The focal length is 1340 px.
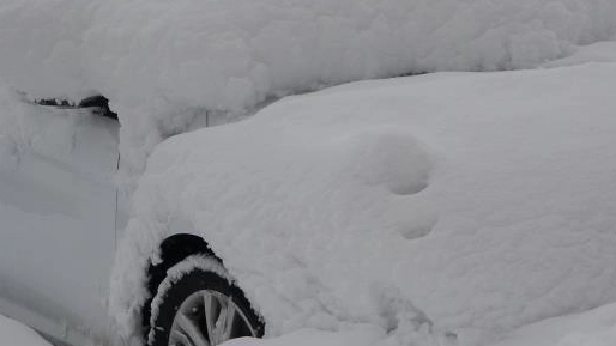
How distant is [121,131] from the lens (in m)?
3.91

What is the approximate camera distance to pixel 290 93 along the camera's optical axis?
3.84m

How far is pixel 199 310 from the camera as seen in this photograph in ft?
12.1

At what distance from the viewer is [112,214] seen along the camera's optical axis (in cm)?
400

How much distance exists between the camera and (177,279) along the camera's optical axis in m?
3.70

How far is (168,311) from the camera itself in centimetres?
378

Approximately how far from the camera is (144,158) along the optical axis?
12.6ft

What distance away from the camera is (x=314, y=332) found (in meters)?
3.21

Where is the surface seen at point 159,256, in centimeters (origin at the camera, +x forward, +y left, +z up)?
(378, 42, -24)

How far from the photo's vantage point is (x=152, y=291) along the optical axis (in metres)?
3.87
